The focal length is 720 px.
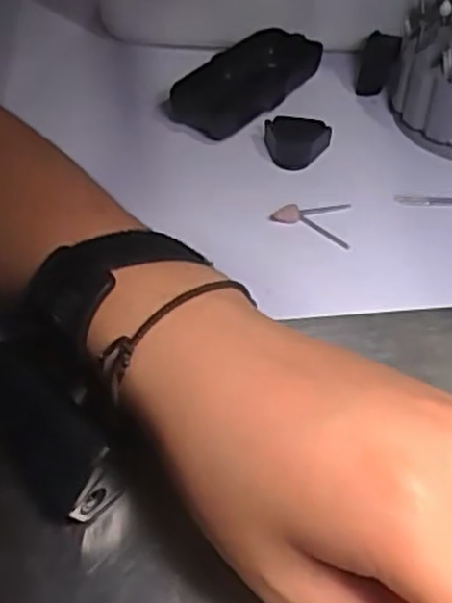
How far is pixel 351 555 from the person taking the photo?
0.189 meters

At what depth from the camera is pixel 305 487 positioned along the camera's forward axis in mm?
194

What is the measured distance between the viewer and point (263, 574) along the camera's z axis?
0.208 meters

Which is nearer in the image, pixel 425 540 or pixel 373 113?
pixel 425 540

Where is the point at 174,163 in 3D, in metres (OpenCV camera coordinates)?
(-0.032, -0.085, 0.437)

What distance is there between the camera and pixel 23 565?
265 mm

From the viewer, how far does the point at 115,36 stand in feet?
1.733

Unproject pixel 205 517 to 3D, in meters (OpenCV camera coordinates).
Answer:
(-0.006, 0.064, 0.218)

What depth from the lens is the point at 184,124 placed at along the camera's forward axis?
17.68 inches

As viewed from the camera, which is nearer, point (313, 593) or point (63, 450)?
point (313, 593)

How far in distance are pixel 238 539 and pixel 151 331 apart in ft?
0.231

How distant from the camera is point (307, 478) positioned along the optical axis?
194mm

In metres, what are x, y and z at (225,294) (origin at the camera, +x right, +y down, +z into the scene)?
(0.000, -0.003, 0.257)

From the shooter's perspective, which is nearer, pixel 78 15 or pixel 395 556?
pixel 395 556

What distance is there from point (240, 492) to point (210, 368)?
3.9 cm

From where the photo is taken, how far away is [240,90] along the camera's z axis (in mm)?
472

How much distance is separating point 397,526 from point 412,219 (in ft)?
0.801

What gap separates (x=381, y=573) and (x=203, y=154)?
30.1 cm

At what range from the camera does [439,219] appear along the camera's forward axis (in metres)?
0.398

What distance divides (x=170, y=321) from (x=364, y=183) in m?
0.209

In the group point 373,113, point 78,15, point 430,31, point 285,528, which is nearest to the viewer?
point 285,528

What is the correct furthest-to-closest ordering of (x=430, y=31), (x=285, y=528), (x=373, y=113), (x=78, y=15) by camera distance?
(x=78, y=15), (x=373, y=113), (x=430, y=31), (x=285, y=528)

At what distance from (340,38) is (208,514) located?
37.4 cm
